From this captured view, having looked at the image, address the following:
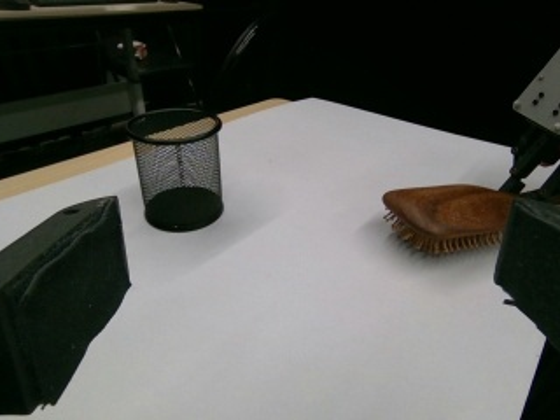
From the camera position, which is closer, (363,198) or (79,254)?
(79,254)

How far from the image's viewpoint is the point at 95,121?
2221 mm

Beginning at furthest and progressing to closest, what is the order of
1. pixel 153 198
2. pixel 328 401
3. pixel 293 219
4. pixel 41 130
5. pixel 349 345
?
pixel 41 130
pixel 293 219
pixel 153 198
pixel 349 345
pixel 328 401

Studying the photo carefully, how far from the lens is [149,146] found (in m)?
0.330

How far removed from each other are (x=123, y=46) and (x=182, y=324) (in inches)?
70.71

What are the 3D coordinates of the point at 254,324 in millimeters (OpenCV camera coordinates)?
(-19, 86, 283)

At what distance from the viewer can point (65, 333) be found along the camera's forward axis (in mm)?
72

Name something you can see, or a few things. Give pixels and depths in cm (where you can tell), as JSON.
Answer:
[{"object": "mesh cup", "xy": [177, 170]}, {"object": "hairbrush", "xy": [448, 214], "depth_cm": 34.5}]

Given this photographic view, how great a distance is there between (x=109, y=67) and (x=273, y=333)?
7.564 feet

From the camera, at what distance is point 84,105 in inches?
68.35

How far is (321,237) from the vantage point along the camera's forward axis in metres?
0.381

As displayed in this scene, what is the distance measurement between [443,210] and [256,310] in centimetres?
19.3

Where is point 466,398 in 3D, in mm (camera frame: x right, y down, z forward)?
(118, 119, 237)

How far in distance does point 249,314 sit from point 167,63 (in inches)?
85.54

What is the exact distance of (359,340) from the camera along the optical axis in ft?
0.897

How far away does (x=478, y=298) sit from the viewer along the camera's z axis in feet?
1.023

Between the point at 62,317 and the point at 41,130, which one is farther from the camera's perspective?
the point at 41,130

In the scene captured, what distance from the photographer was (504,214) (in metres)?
0.375
